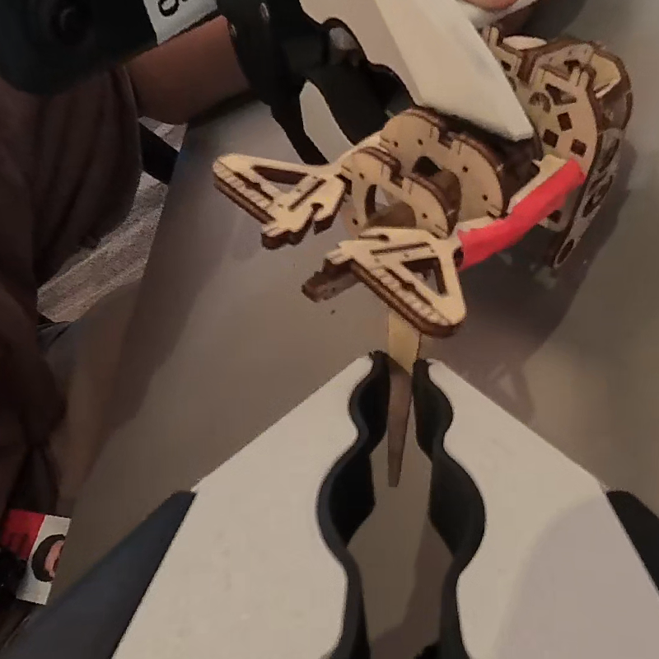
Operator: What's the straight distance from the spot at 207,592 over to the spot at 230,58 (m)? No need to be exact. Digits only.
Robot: 0.41
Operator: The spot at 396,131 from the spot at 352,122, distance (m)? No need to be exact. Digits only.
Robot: 0.06
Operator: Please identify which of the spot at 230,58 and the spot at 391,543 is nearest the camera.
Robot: spot at 391,543
